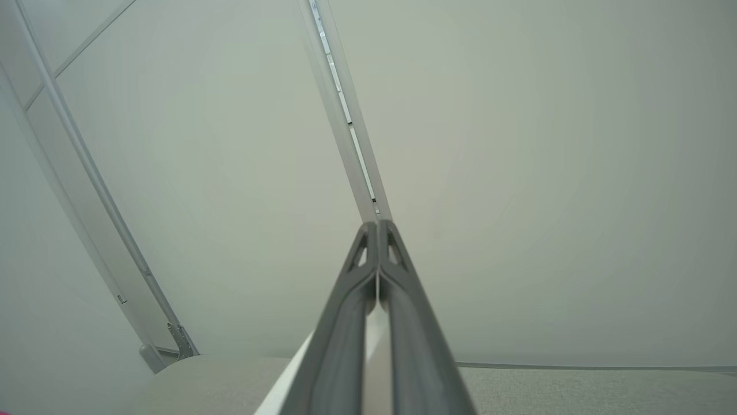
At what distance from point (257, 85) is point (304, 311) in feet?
2.101

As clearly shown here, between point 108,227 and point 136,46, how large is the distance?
2.170 feet

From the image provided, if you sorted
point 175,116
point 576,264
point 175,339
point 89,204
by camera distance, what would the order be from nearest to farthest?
1. point 576,264
2. point 175,116
3. point 89,204
4. point 175,339

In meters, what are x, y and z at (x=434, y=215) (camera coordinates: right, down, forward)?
(0.147, 0.021, 0.638)

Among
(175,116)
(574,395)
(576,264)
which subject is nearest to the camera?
(574,395)

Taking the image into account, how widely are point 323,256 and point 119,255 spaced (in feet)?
2.911

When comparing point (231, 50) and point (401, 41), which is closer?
point (401, 41)

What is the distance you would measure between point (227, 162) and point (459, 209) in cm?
61.8

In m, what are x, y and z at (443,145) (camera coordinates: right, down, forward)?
(0.153, -0.125, 0.583)

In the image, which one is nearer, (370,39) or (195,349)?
(370,39)

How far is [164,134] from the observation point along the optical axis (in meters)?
0.824

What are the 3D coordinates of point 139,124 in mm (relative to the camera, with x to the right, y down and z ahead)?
(-705, -252, 850)

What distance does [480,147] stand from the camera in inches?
22.08

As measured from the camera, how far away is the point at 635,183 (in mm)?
495

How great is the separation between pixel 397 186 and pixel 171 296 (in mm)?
999

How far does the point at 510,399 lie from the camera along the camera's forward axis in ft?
1.224

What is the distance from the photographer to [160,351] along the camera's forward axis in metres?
1.183

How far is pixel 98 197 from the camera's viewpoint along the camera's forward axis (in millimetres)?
981

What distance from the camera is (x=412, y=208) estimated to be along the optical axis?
64.9 centimetres

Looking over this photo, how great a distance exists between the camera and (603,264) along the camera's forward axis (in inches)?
21.89

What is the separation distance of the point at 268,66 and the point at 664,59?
0.738 metres

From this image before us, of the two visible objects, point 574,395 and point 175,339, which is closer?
point 574,395

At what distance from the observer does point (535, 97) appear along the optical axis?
50.3 centimetres
